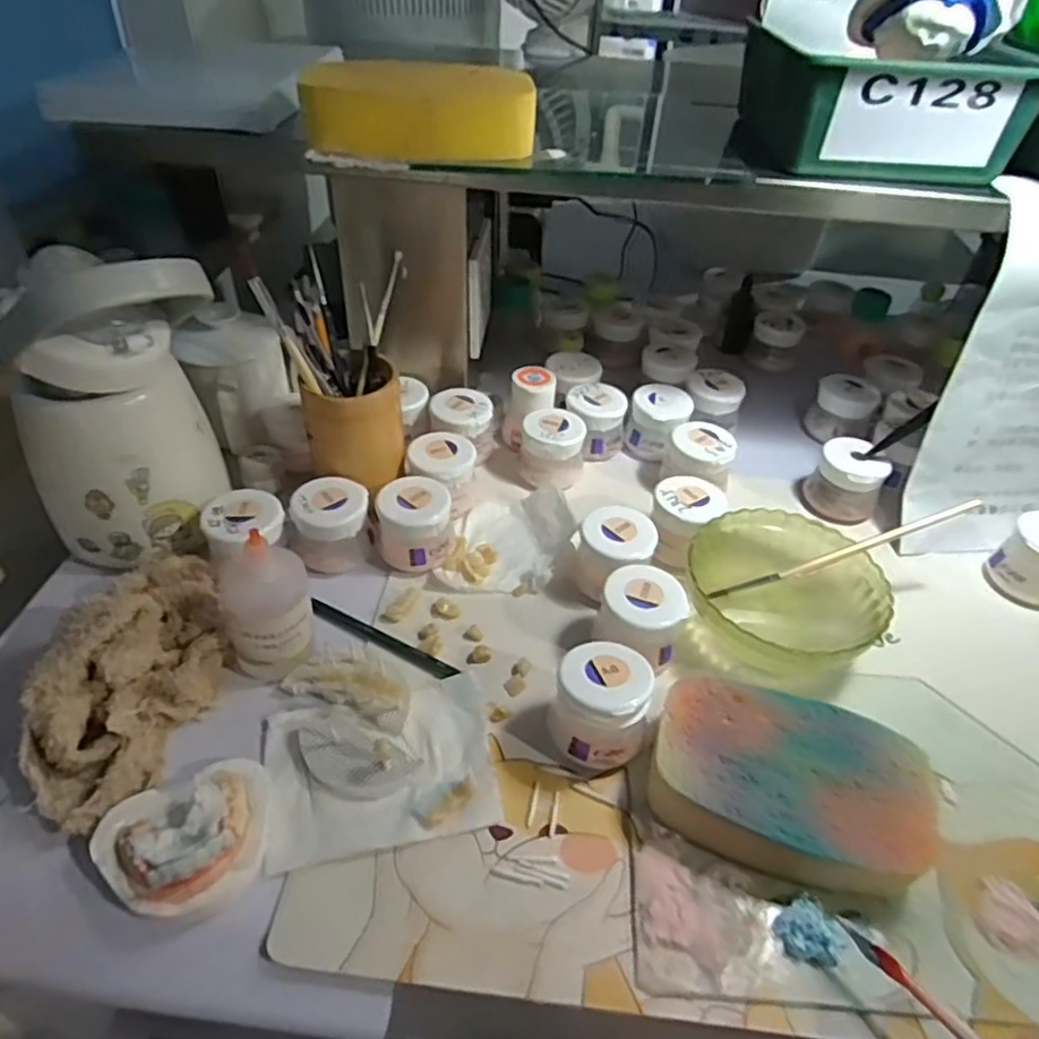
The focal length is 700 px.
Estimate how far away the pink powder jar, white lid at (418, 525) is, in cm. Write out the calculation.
Endpoints: (413, 476), (413, 574)
Physical span ≈ 6.9 cm
Apparent span = 574 - 476 = 98 px
Distance = focal length × physical span / apparent span = 700 × 6.9 / 98 = 49.3 cm
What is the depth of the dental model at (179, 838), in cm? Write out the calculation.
Endpoints: (89, 840), (266, 840)
Physical span ≈ 8.5 cm
Apparent span = 266 - 89 = 177 px
Distance = focal length × physical span / apparent span = 700 × 8.5 / 177 = 33.6 cm
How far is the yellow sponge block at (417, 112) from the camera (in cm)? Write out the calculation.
Endpoints: (300, 108), (536, 118)
Physical span ≈ 13.8 cm
Apparent span = √((536 - 300)² + (118 - 108)²) = 236 px
Distance = focal length × physical span / apparent span = 700 × 13.8 / 236 = 40.9 cm
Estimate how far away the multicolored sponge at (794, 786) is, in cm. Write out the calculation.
Endpoints: (652, 752), (940, 825)
Physical span ≈ 15.3 cm
Apparent span = √((940 - 652)² + (825 - 752)²) = 297 px
Distance = focal length × physical span / apparent span = 700 × 15.3 / 297 = 36.1 cm
